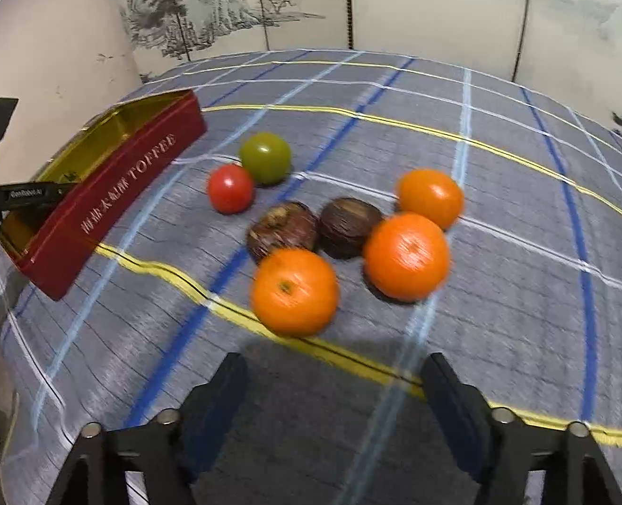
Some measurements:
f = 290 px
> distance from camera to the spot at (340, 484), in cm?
8.6 centimetres
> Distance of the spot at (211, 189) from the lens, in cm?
17.4 centimetres
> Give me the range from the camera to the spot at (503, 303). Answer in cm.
12.5 centimetres
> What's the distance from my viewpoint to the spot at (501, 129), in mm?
243 millimetres
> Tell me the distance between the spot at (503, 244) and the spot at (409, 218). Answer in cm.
7.7 centimetres
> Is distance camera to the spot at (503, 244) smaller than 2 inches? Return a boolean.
False
